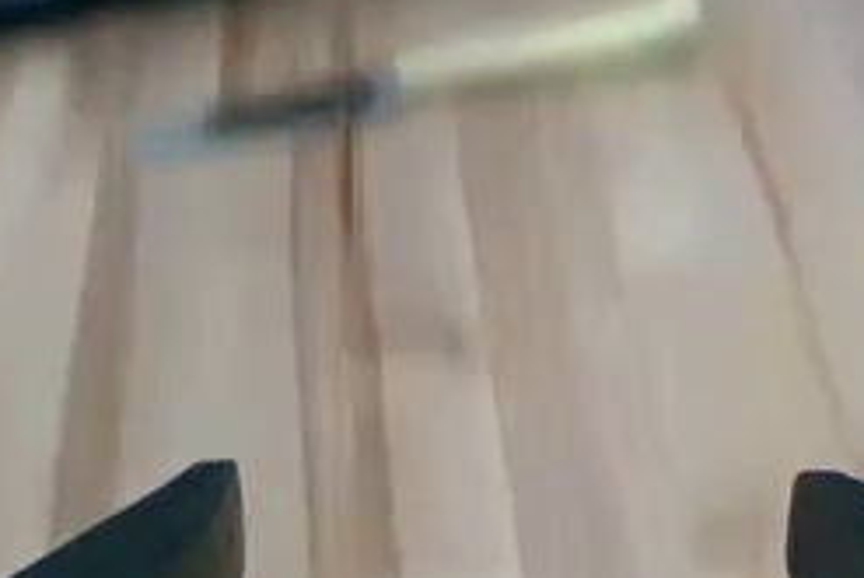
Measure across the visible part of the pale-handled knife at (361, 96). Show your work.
Real size ≈ 20.3 cm
Endpoints: (146, 152), (698, 9)
Size in pixels = √((698 − 146)² + (152 − 9)²) = 570 px
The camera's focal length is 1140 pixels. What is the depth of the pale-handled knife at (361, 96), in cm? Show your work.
Distance = focal length × real size / size in pixels = 1140 × 20.3 / 570 = 40.6 cm
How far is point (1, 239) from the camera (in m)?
0.40
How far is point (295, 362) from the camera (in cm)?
34.1
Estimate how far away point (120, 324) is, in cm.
36.3
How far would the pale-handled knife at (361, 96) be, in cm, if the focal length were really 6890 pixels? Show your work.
Distance = focal length × real size / size in pixels = 6890 × 20.3 / 570 = 245.4 cm
